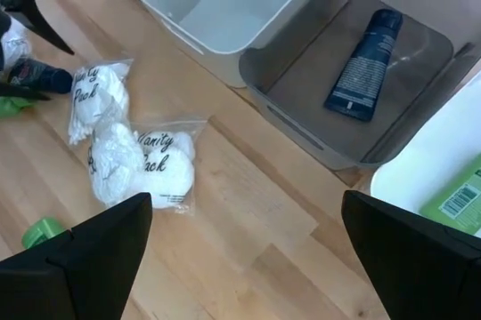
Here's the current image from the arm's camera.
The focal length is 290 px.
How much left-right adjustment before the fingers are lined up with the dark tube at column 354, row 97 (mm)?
right 111

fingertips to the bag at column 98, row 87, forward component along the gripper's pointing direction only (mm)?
224

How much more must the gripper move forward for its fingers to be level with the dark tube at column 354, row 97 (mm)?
186

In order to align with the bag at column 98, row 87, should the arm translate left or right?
left

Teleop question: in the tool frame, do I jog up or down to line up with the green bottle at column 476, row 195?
down

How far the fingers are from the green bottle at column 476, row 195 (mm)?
215

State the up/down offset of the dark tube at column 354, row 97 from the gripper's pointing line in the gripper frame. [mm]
up 13

